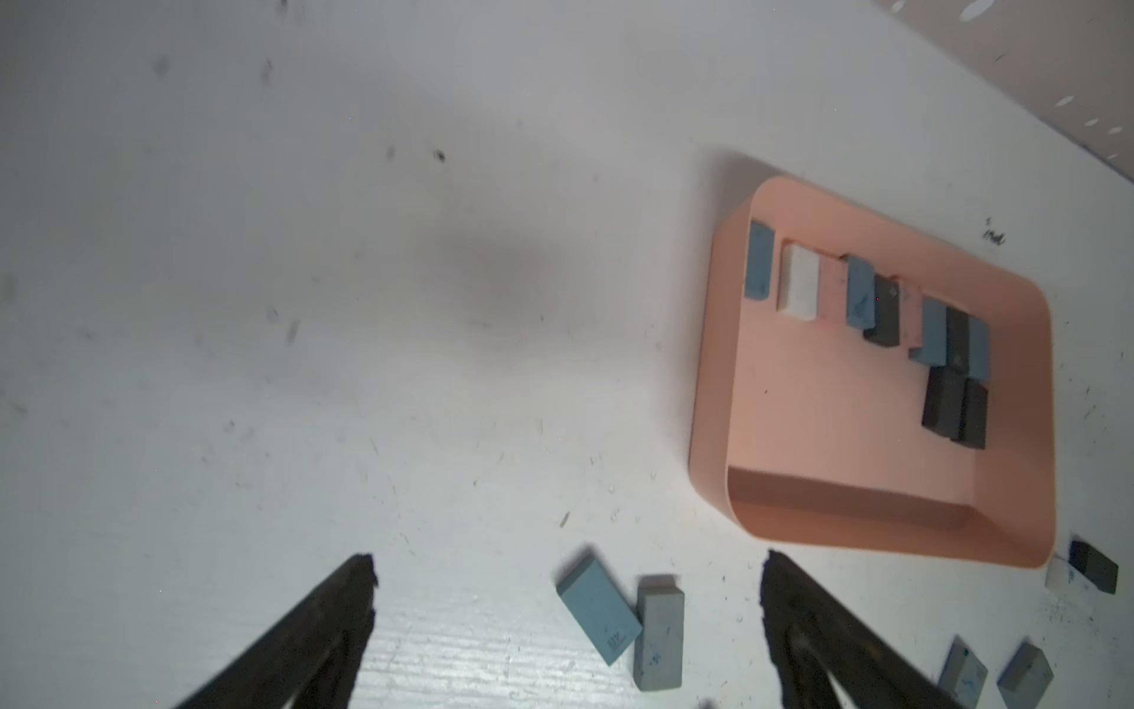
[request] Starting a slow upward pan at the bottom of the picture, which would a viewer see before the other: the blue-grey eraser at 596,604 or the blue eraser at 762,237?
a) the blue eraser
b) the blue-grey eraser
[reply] b
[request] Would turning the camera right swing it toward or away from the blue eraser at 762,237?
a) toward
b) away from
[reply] a
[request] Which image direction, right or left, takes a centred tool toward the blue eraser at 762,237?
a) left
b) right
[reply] b
